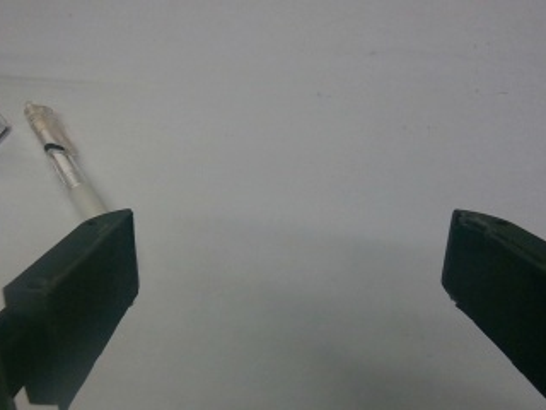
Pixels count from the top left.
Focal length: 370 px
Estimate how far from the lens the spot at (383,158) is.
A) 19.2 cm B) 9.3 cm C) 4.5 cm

A)

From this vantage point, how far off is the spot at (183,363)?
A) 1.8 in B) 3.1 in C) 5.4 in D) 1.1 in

C)

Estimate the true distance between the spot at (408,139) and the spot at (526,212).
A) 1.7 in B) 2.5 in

B)

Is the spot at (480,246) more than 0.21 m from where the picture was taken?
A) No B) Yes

A)

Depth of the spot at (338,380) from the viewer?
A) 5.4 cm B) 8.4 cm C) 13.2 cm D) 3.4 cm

C)

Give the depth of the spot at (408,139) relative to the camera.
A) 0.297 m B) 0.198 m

B)

